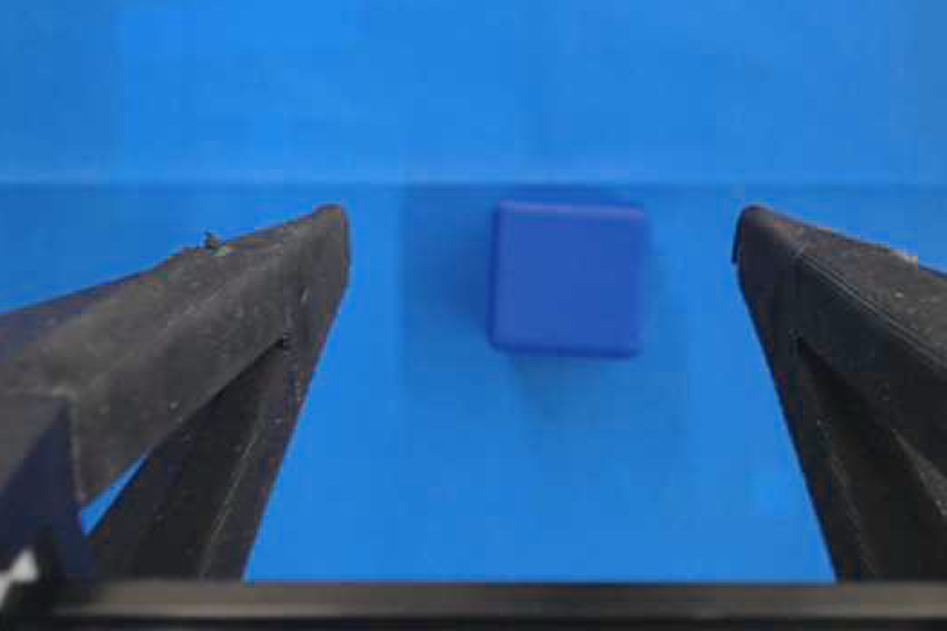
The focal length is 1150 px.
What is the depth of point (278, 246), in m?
0.141
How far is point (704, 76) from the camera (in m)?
0.343
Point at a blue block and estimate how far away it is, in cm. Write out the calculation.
Pixel: (569, 260)
Opposite edges: (563, 354), (571, 205)
Size in pixels = sqrt((571 - 563)**2 + (354 - 205)**2) = 149 px
Actual size ~ 3.9 cm
Distance = focal length * actual size / size in pixels = 1150 * 3.9 / 149 = 30.1 cm
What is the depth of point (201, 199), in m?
0.345
